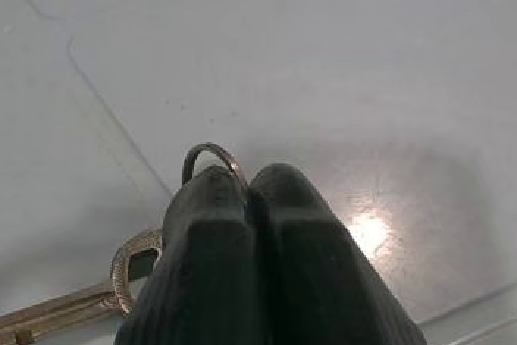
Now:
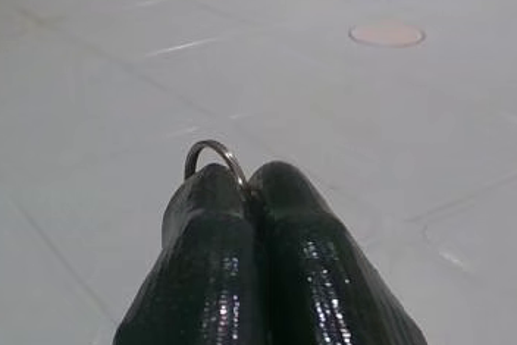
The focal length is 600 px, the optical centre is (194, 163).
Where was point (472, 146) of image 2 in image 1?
out of view
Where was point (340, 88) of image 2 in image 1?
out of view
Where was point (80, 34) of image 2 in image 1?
out of view
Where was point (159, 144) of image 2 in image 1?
out of view
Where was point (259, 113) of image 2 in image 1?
out of view
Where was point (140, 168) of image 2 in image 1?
[281, 22]
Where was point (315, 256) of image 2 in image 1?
on the gripper
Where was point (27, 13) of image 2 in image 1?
out of view
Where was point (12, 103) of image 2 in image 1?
out of view
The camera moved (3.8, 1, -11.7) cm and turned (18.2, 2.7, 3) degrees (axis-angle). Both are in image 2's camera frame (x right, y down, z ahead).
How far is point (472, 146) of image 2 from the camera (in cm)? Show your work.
In image 1: out of view, so can't triangulate
Depth by eye: about 27.3 cm
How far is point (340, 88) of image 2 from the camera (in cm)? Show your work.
In image 1: out of view, so can't triangulate
Depth by eye: about 33.3 cm
